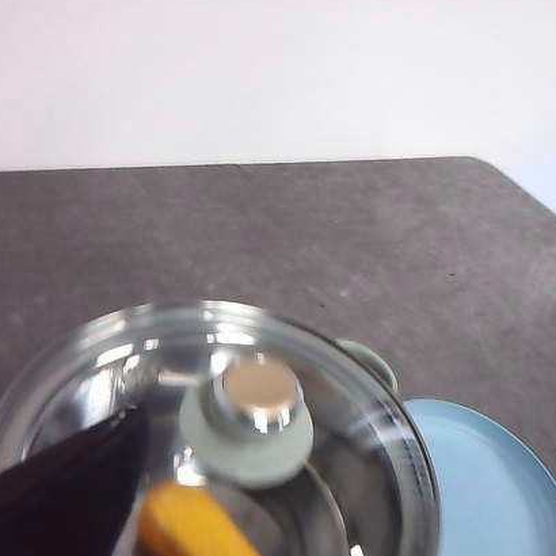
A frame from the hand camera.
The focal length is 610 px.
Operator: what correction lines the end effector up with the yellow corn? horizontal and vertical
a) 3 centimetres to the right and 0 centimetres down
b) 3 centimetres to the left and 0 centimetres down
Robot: b
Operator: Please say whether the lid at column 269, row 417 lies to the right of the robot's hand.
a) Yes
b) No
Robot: b
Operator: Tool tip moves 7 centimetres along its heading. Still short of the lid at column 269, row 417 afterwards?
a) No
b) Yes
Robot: b
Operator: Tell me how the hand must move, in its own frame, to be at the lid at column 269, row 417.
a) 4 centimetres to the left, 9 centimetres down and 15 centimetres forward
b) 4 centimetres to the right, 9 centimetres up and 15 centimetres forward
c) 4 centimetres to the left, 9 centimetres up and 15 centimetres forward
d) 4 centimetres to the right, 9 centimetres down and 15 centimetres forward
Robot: a
